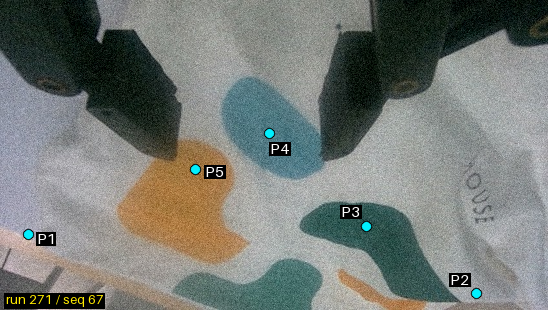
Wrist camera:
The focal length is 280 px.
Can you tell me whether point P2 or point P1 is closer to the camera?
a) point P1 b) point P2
b) point P2

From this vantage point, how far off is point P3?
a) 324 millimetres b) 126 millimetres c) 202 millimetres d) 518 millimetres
c) 202 millimetres

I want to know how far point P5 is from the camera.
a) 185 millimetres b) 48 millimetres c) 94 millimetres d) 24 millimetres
a) 185 millimetres

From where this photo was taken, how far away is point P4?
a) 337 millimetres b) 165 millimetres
b) 165 millimetres

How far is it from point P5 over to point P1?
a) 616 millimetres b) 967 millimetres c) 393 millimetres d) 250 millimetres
d) 250 millimetres

